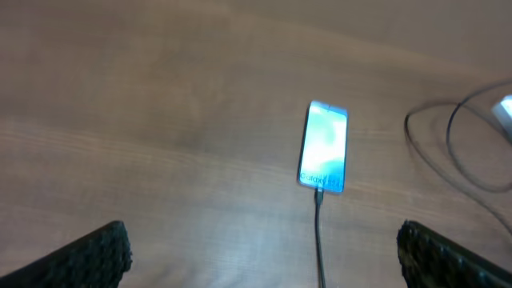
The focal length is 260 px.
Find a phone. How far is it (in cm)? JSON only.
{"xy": [324, 141], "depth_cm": 44.7}
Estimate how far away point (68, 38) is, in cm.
45.7
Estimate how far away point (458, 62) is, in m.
0.64
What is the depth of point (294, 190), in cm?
40.5
